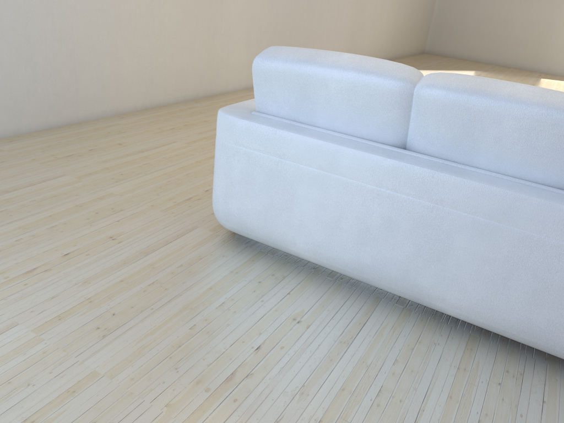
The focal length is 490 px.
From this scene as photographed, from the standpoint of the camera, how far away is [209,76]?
4640mm

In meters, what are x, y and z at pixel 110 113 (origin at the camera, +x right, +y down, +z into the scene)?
(-1.31, -0.75, 3.72)

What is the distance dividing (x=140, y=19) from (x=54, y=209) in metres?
2.05

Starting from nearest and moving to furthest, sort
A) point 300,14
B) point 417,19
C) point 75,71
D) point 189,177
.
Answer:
1. point 189,177
2. point 75,71
3. point 300,14
4. point 417,19

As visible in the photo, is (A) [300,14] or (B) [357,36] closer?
(A) [300,14]

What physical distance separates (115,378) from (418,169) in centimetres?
113

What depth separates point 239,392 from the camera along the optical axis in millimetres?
1387

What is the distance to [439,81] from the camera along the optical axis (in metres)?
1.60

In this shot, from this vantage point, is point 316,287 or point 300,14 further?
point 300,14

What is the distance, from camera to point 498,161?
1595 mm

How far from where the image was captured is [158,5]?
3.82m

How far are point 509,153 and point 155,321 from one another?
4.18ft

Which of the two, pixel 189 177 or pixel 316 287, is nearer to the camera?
pixel 316 287

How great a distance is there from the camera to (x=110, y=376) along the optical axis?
1.39m

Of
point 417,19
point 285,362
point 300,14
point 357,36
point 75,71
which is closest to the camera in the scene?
point 285,362

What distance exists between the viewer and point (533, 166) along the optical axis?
60.8 inches

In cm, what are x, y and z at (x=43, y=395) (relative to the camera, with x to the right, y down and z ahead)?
(-63, 49, 130)

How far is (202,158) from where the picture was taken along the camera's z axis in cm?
311

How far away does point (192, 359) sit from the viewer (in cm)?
148

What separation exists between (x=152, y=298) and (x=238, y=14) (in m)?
3.74

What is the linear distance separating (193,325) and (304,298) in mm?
442

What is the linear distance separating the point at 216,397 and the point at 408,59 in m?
9.48

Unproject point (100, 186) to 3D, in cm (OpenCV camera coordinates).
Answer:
(-95, -13, 255)
